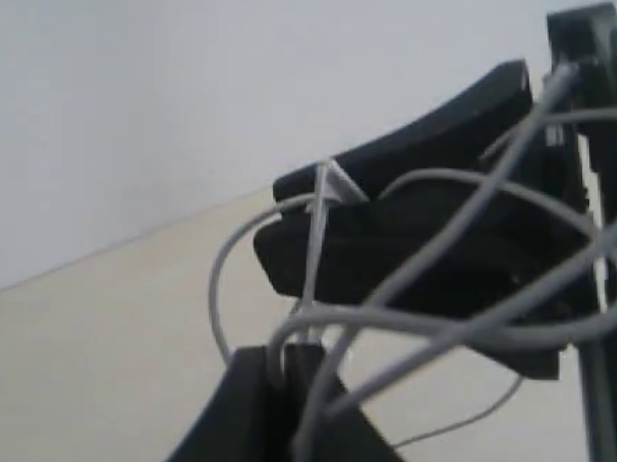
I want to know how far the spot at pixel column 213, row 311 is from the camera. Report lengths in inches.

22.6 inches

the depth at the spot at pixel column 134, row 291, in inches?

23.3 inches

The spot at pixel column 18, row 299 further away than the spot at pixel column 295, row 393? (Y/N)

Y

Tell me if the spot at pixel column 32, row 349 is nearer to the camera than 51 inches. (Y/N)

Y

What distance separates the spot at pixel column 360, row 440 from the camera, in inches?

3.4 inches

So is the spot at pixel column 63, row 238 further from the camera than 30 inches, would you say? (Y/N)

N

